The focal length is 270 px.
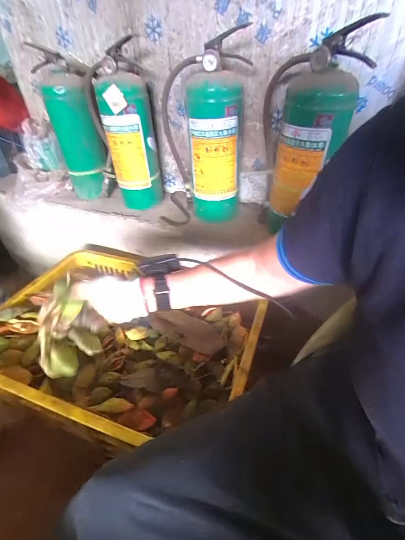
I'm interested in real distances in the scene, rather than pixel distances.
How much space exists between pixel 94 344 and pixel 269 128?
2.124ft

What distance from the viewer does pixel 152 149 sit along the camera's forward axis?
0.80m

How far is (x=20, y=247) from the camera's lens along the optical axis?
1.17 meters

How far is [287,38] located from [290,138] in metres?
0.25

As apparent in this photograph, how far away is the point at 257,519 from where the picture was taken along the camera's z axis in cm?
30.5

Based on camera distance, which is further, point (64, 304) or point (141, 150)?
point (141, 150)

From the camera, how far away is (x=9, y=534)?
2.076 feet

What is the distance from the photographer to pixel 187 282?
1.465 feet

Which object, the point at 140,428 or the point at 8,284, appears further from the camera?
the point at 8,284

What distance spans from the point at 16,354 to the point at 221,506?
54.2 cm

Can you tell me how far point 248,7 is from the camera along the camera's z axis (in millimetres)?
581

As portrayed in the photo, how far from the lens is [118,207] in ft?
2.94

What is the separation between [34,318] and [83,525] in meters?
0.48

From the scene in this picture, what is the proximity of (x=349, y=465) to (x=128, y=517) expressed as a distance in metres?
0.26

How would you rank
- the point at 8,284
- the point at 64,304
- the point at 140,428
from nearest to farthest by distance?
the point at 64,304
the point at 140,428
the point at 8,284

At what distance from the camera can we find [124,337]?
2.164 ft

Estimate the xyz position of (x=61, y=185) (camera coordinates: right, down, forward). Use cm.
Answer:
(-49.9, -29.9, 95.6)

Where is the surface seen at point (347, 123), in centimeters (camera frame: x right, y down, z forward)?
(26.8, -27.2, 50.3)

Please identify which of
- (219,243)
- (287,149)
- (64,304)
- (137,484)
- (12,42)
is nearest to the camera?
(137,484)

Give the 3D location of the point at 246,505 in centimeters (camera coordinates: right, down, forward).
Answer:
(5.0, 27.1, 31.2)

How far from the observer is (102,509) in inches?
12.38

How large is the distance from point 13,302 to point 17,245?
0.58m

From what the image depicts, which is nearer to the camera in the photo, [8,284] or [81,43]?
[81,43]
